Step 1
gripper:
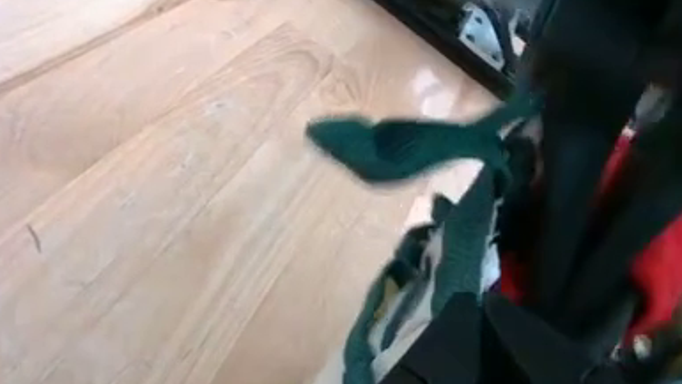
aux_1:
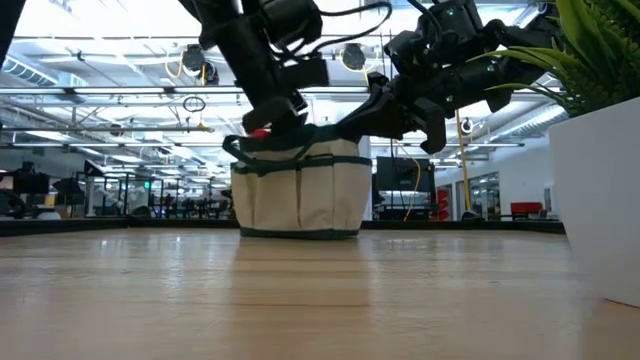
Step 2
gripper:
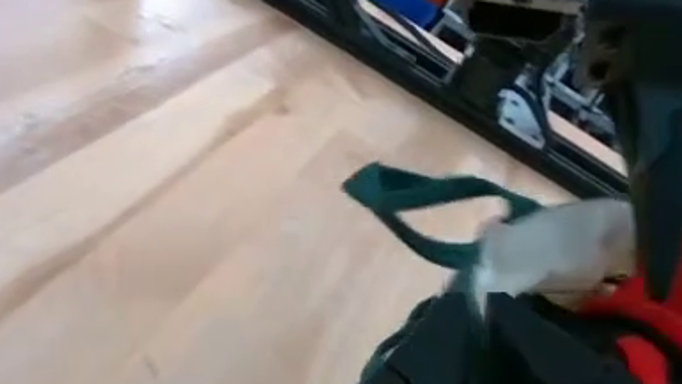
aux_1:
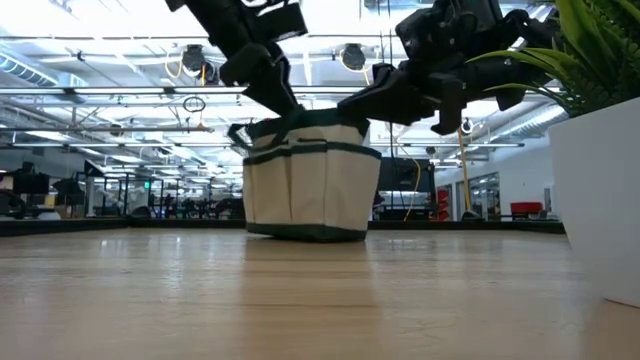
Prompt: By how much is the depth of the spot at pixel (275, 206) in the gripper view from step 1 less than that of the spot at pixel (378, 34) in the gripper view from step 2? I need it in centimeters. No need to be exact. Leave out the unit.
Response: 25

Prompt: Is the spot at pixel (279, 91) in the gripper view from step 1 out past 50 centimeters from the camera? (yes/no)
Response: No.

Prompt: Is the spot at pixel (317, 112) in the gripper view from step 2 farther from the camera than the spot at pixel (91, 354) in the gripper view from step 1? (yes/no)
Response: Yes.

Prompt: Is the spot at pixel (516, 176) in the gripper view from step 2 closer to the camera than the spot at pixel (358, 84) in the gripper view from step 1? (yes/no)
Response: No.

